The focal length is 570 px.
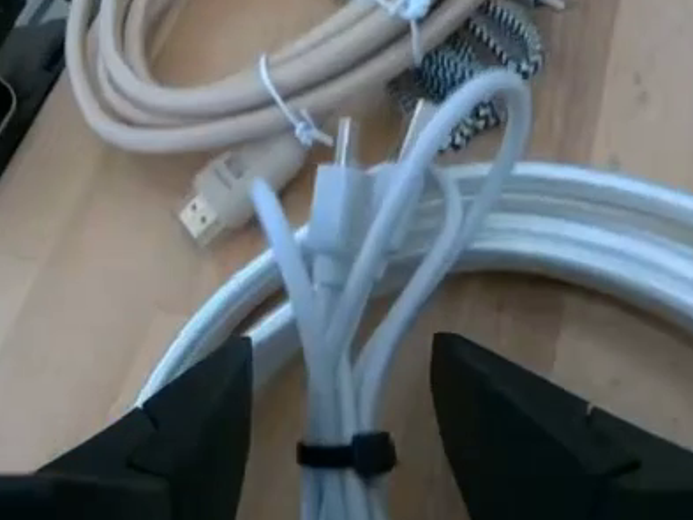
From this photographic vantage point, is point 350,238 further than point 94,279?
No

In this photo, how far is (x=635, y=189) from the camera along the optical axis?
106 mm

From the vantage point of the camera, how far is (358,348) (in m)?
0.114

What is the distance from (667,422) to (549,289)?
1.21 inches

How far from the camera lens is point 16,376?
0.143 metres

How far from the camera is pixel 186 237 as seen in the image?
0.148 metres

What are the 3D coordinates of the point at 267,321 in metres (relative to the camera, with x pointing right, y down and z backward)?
(-0.016, 0.013, -0.114)

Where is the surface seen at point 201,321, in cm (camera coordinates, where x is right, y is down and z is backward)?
(-3.0, 1.3, -11.4)

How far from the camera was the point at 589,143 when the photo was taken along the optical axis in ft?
0.417

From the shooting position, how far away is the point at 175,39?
0.643ft

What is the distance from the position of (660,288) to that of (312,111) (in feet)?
0.265

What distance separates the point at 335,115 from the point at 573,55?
0.191 ft

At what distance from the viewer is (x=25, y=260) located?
162 mm

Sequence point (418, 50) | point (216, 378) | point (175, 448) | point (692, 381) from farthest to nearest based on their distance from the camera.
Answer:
1. point (418, 50)
2. point (692, 381)
3. point (216, 378)
4. point (175, 448)

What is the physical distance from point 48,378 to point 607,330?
130 millimetres

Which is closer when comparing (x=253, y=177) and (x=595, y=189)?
(x=595, y=189)

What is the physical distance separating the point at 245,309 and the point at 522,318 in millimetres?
56

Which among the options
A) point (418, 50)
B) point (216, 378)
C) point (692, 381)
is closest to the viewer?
point (216, 378)

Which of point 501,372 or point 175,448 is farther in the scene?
point 501,372

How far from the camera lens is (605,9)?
0.146 metres

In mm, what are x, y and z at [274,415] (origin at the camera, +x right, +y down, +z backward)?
(-16, 33, -119)

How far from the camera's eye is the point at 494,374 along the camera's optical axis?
87 millimetres

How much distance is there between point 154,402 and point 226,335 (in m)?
0.047
